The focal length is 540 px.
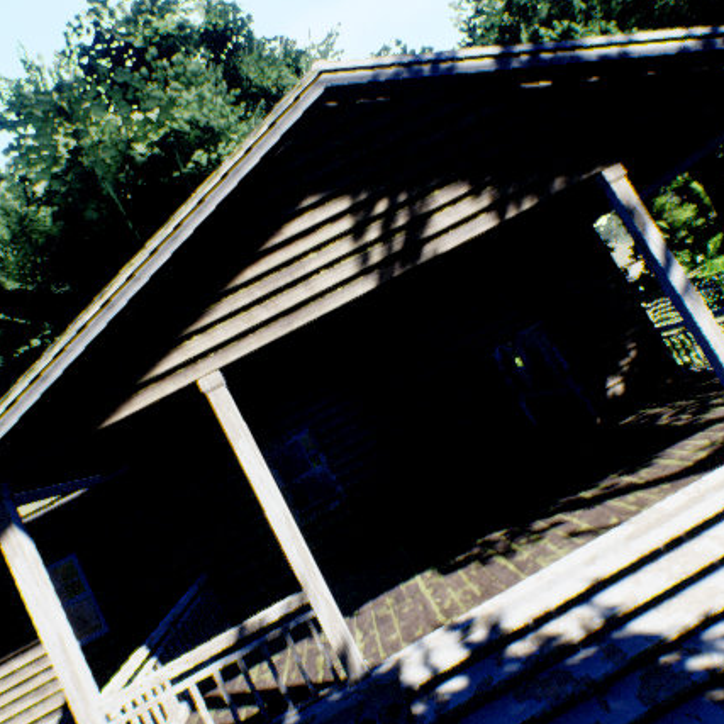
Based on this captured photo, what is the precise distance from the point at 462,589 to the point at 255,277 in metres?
4.35

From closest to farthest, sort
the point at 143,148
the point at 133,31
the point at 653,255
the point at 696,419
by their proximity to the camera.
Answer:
the point at 653,255 < the point at 696,419 < the point at 143,148 < the point at 133,31

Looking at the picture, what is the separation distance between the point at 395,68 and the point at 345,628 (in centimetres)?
575

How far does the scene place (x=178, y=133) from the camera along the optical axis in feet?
59.3

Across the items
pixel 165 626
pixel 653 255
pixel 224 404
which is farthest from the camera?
pixel 165 626

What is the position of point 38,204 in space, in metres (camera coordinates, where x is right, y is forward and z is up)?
(-12.16, 19.49, 5.92)

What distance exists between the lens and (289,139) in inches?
236

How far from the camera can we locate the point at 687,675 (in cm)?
449

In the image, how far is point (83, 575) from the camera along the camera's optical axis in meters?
10.0

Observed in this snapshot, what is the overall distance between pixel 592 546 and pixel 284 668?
4.07 meters

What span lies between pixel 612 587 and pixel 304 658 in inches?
150

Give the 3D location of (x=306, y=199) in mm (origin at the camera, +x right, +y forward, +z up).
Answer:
(-643, 5936, 1816)

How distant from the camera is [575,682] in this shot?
15.5 ft

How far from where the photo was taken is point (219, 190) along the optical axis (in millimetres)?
5352

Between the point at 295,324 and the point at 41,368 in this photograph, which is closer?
the point at 41,368

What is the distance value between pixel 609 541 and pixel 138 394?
5.06 meters

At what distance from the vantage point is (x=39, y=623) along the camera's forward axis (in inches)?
209

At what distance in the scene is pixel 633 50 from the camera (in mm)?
5791

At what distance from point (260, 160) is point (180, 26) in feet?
84.4

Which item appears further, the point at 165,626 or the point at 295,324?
the point at 165,626

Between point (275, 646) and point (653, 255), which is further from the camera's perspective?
point (275, 646)

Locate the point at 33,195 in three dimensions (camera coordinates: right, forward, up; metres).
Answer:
(-12.35, 19.47, 6.24)

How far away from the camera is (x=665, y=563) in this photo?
5.37 metres
